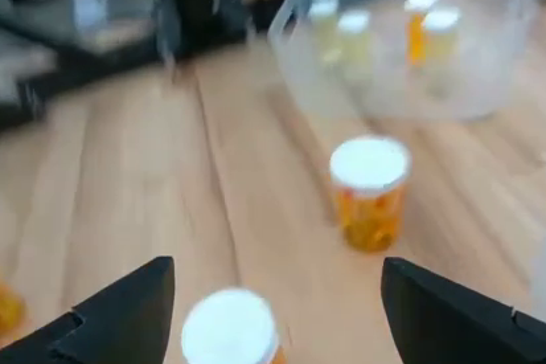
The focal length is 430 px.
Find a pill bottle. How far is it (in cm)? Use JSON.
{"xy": [370, 159], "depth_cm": 25.6}
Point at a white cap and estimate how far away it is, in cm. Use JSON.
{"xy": [229, 336], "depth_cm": 19.6}
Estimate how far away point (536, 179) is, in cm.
29.8
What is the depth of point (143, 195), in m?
0.385
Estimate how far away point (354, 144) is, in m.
0.268
